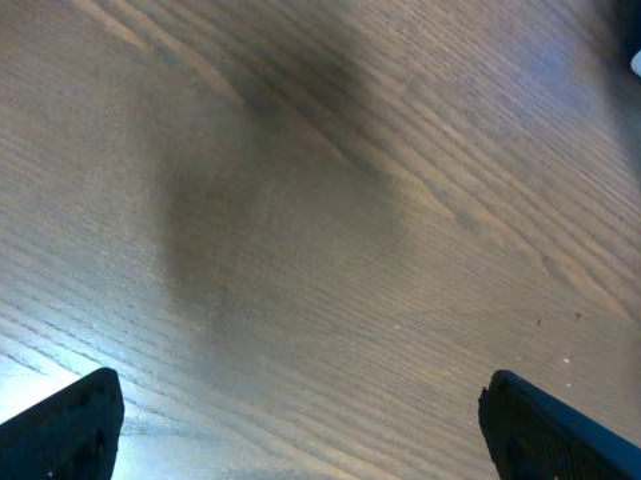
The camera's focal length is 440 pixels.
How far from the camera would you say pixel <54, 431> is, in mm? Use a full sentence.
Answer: The estimated depth of pixel <54, 431> from the camera is 70 mm.
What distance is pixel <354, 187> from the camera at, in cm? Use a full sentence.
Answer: From where the picture was taken, pixel <354, 187> is about 28.0 cm away.
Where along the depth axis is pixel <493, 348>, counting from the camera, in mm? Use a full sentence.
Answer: Measured from the camera, pixel <493, 348> is 306 mm away.
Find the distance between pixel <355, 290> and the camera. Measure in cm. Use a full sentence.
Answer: Pixel <355, 290> lies at roughly 27.4 cm from the camera.
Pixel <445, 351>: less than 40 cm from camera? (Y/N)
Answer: Y
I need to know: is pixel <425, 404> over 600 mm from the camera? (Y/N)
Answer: N
